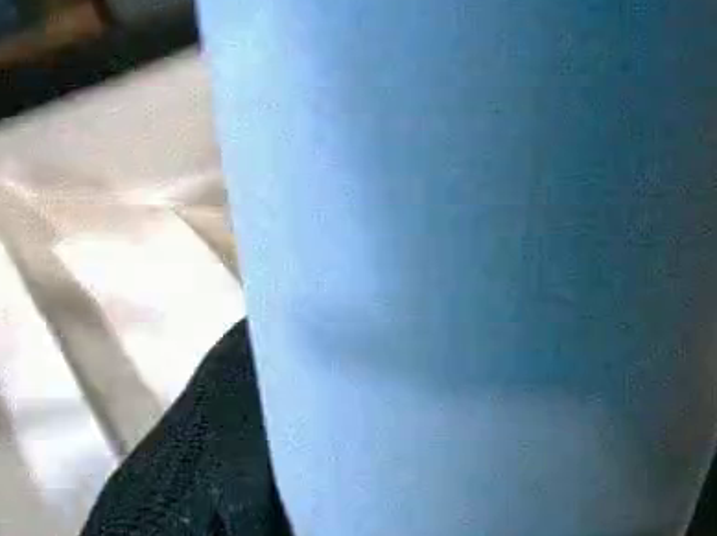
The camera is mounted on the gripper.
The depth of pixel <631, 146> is 42 mm.
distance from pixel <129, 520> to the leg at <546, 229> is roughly 43 mm
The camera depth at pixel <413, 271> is 47 mm.
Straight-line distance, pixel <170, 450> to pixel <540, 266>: 42 mm.
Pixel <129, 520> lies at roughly 62 mm from the camera.
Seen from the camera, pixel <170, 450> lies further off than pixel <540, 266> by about 24 mm.
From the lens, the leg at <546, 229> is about 44 mm away.
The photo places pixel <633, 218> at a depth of 44 mm.
